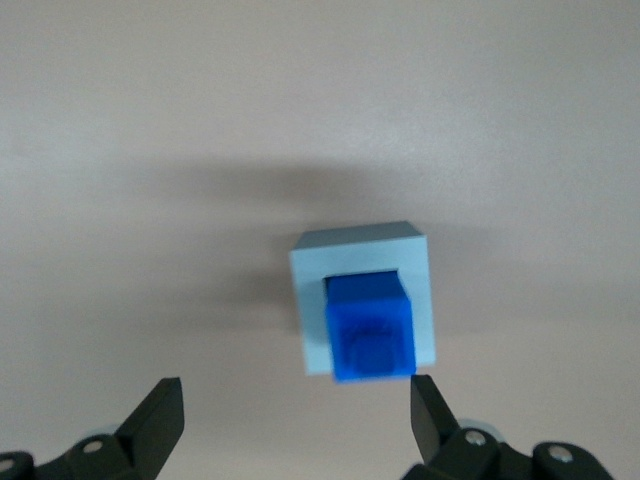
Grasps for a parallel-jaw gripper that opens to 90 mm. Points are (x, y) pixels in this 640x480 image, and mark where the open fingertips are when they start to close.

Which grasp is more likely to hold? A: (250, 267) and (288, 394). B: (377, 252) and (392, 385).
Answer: B

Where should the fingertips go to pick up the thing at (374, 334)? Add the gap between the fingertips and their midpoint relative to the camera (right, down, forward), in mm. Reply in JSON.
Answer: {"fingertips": [[301, 350], [441, 306]], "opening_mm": 89, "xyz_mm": [28, 54, 235]}

